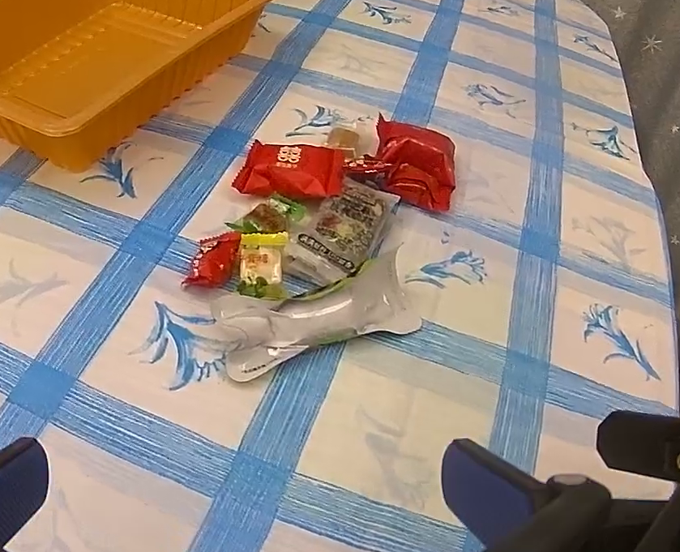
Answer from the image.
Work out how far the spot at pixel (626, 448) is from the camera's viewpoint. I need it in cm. Estimated at 17.3 centimeters.
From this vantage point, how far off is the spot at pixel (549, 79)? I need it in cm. Maybe 56.4 centimeters.
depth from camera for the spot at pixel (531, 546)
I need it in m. I'd estimate 0.076 meters.
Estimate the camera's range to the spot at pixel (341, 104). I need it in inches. Roughly 18.6 inches.
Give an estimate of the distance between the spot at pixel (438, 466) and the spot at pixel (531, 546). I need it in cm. Roughly 21.7 centimeters.
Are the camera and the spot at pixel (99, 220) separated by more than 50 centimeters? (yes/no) no
